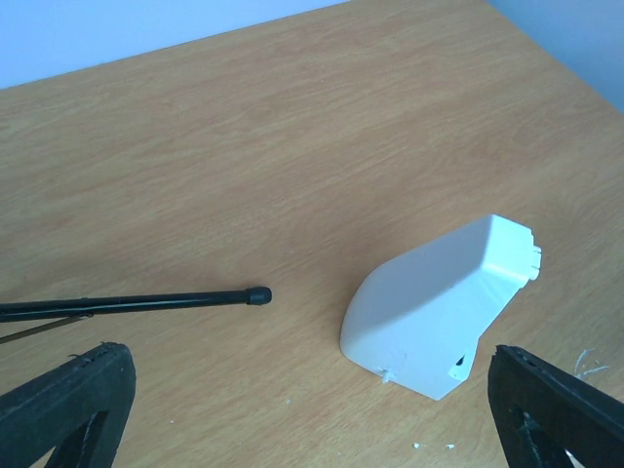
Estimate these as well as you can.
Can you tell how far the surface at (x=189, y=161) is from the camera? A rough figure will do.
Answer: Roughly 0.45 m.
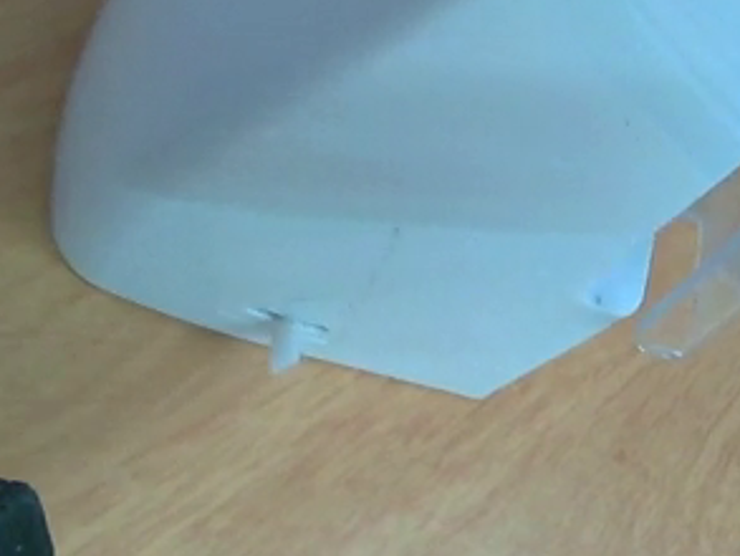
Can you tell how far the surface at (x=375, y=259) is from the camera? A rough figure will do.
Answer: Roughly 0.17 m.
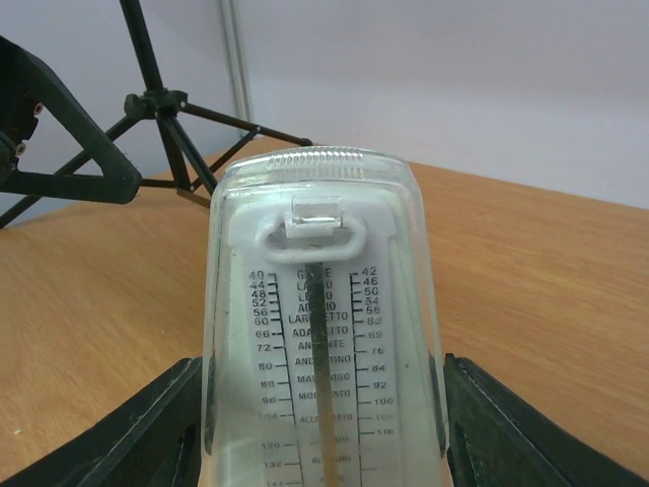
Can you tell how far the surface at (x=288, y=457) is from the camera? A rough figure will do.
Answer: Roughly 0.09 m.
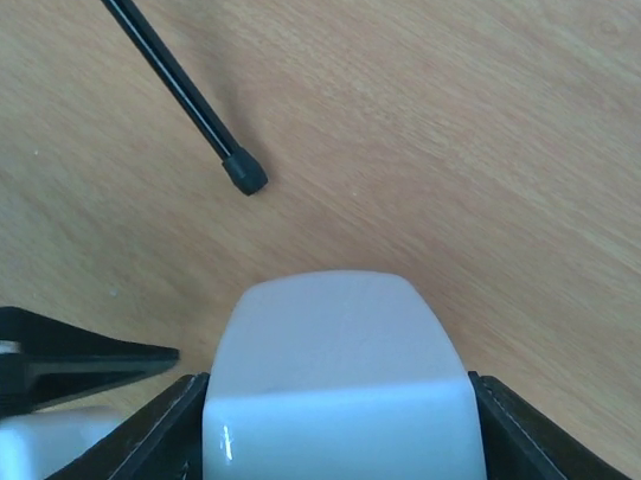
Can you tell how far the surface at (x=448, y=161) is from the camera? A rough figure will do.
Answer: Roughly 0.28 m.
